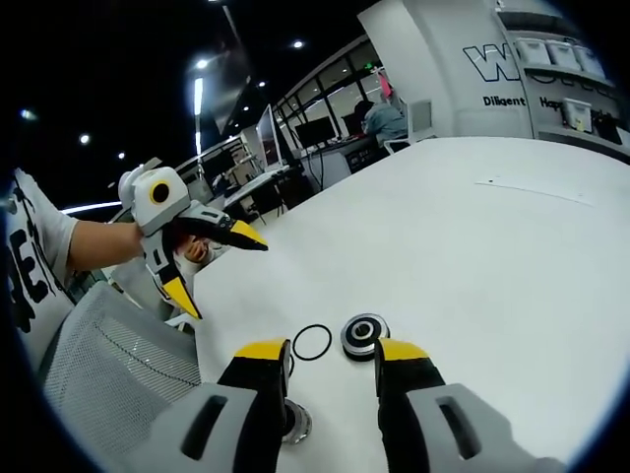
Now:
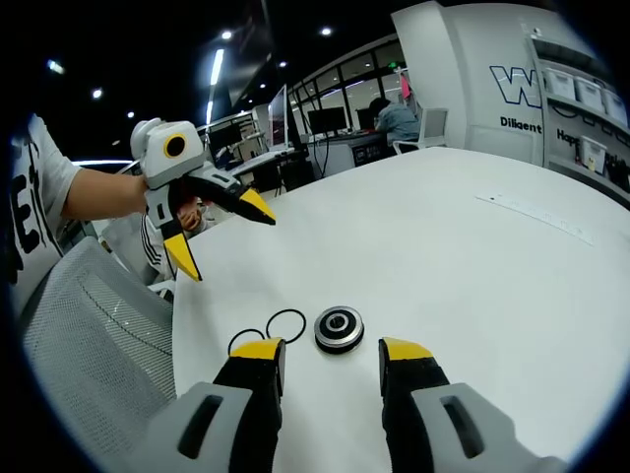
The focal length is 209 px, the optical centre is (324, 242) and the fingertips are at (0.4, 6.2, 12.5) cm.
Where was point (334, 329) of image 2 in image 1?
[360, 337]
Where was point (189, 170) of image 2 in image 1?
[178, 212]
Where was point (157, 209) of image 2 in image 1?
[154, 255]
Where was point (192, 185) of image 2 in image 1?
[184, 225]
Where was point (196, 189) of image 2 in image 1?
[189, 228]
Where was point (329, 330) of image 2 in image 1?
[355, 339]
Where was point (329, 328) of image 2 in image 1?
[355, 337]
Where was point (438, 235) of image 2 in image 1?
[444, 227]
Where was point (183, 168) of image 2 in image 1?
[172, 212]
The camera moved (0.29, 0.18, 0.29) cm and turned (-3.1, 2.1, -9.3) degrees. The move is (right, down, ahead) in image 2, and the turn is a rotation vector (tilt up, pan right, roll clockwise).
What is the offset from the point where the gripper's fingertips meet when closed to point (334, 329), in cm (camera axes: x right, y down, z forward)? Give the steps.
Same point in image 1: (360, 337)
Lens distortion: small
Without the rotation = (360, 337) rotated by (3.1, -2.1, 9.3) degrees = (337, 327)
Disparity in x = 337 - 334 = 3 px, too small to triangulate
Depth ~ 15.9 cm
Right of the camera ~ 0.8 cm
Down from the camera ~ 7.0 cm
Offset = (right, down, depth) - fingertips = (0.8, 7.0, 15.9) - (0.4, 6.2, 12.5) = (0.4, 0.8, 3.4) cm
Would the fingertips close on that exact spot? no
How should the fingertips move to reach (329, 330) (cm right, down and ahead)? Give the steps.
Same point in image 1: (355, 339)
Lens distortion: small
Without the rotation = (355, 339) rotated by (3.1, -2.1, 9.3) degrees = (332, 328)
Disparity in x = 332 - 329 = 3 px, too small to triangulate
Depth ~ 16.0 cm
Right of the camera ~ 0.4 cm
Down from the camera ~ 7.2 cm
Offset = (right, down, depth) - fingertips = (0.4, 7.2, 16.0) - (0.4, 6.2, 12.5) = (0.0, 1.0, 3.5) cm
Would the fingertips close on that exact spot? no
